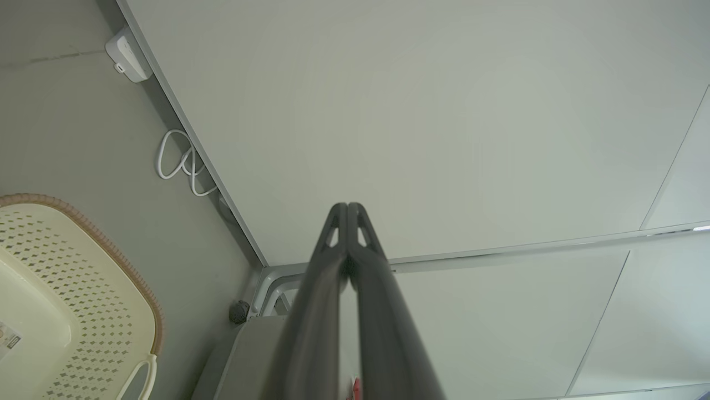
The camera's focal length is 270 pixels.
Looking at this photo, what's the depth of the spot at pixel 543,138?
63.6 cm
Which has the lower depth value, the spot at pixel 638,257 or the spot at pixel 547,143?
The spot at pixel 547,143
Any idea how far the spot at pixel 638,114 is from the spot at pixel 414,50?
54.3 cm
Please tell me whether the spot at pixel 54,269 or the spot at pixel 638,114 is farther from the camera.
The spot at pixel 638,114
